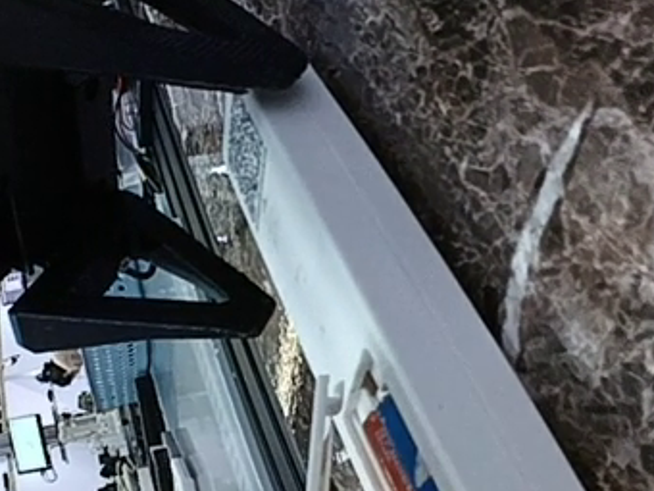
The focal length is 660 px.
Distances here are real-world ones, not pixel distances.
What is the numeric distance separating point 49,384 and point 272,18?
3647mm

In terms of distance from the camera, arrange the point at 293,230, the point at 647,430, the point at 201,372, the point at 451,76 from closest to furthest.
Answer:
the point at 647,430, the point at 451,76, the point at 293,230, the point at 201,372

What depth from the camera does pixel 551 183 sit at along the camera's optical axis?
0.293 feet

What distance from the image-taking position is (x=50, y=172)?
0.618ft

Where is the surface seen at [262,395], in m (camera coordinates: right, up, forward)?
(-0.027, -0.064, 0.275)

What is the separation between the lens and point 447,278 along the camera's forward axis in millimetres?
111

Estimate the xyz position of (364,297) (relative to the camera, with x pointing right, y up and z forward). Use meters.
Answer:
(0.006, -0.008, 0.107)

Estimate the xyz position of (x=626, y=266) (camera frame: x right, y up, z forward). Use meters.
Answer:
(0.038, -0.003, 0.078)

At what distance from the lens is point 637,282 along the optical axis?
7.6 cm

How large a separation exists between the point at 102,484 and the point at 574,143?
371.9 cm

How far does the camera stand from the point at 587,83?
0.258 feet

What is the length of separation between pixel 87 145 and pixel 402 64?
116 mm

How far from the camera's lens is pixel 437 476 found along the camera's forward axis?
0.292 ft

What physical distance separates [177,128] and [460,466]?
0.313 metres

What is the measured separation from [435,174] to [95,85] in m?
0.120

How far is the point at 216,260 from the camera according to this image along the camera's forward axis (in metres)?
0.204

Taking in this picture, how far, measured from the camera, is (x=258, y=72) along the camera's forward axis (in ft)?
0.441

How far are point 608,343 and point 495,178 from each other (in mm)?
32

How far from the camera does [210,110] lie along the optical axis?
280 mm

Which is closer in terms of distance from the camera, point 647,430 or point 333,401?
point 647,430

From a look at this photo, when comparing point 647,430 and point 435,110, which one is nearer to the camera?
point 647,430

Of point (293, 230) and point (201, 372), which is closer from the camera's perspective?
point (293, 230)

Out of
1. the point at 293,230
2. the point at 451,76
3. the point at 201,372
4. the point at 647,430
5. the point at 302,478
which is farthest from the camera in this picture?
the point at 201,372
